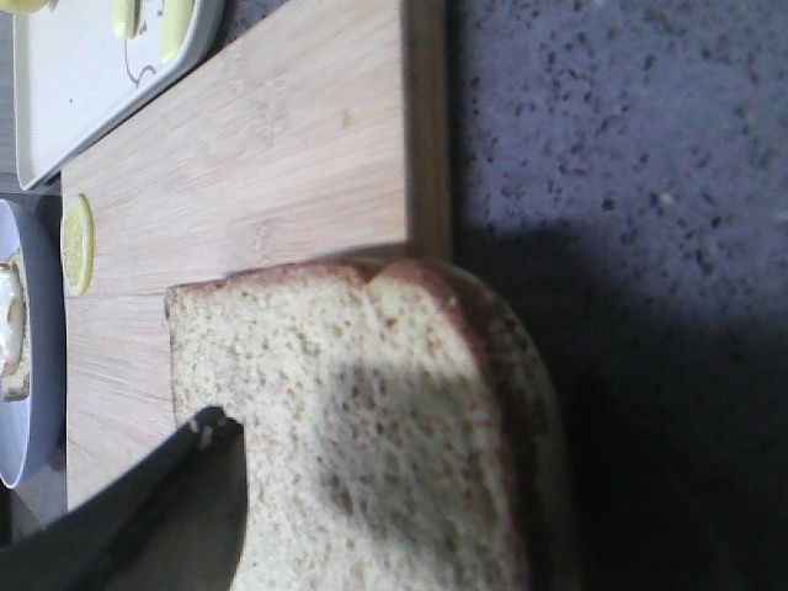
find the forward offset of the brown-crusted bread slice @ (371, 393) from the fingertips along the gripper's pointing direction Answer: 1.4 centimeters.
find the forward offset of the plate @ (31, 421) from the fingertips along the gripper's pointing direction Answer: 25.8 centimeters.
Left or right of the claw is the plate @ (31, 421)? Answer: Left.
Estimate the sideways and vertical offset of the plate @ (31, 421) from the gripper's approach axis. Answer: 25.0 centimeters to the left; 16.6 centimeters down.
